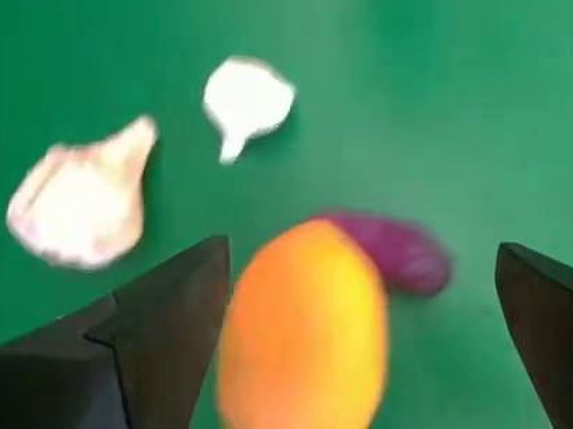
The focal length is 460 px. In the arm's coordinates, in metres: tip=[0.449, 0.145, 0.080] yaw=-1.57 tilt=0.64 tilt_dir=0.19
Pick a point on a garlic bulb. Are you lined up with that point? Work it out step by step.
Garlic bulb: at (75, 208)
Going straight down, the gripper lands at: (376, 269)
Error right in the picture ~ -0.105 m
Error up in the picture ~ 0.021 m
Picture right, in the arm's axes = (cos(yaw), sin(yaw)) = (cos(-1.57), sin(-1.57)) = (0.001, -1.000)
Picture up, in the arm's axes = (-sin(yaw), cos(yaw)) = (1.000, 0.001)
Move = error right * picture right + error up * picture up = -0.105 * (0.001, -1.000) + 0.021 * (1.000, 0.001) = (0.021, 0.105) m
Target = tip + move = (0.449, 0.145) + (0.021, 0.105) = (0.470, 0.250) m
Length of the move = sqrt(0.021**2 + 0.105**2) = 0.107 m
Lined up (within 0.02 m)? 0.107 >= 0.02, so no
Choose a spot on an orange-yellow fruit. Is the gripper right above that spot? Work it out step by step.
Orange-yellow fruit: at (303, 336)
Going straight down, the gripper lands at: (376, 269)
Error right in the picture ~ -0.021 m
Error up in the picture ~ -0.020 m
Picture right, in the arm's axes = (cos(yaw), sin(yaw)) = (cos(-1.57), sin(-1.57)) = (0.001, -1.000)
Picture up, in the arm's axes = (-sin(yaw), cos(yaw)) = (1.000, 0.001)
Move = error right * picture right + error up * picture up = -0.021 * (0.001, -1.000) + (-0.020) * (1.000, 0.001) = (-0.020, 0.021) m
Target = tip + move = (0.449, 0.145) + (-0.020, 0.021) = (0.429, 0.166) m
Length of the move = sqrt((-0.020)**2 + 0.021**2) = 0.029 m
Lined up (within 0.02 m)? 0.029 >= 0.02, so no
